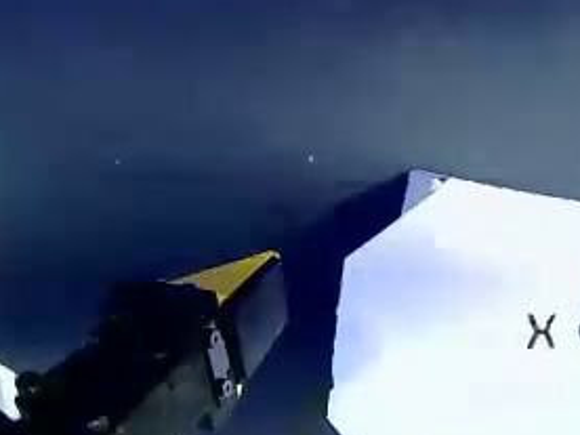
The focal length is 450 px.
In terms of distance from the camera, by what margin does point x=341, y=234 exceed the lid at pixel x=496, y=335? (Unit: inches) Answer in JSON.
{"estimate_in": 1.6}

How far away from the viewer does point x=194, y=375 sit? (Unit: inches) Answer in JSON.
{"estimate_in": 3.2}

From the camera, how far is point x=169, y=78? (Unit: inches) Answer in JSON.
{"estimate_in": 8.2}

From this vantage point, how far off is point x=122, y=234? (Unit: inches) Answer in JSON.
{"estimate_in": 8.8}

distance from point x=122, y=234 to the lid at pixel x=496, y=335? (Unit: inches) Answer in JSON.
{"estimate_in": 7.3}

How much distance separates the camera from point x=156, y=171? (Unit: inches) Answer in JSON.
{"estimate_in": 8.5}

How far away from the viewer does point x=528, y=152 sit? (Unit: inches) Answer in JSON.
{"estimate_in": 8.2}

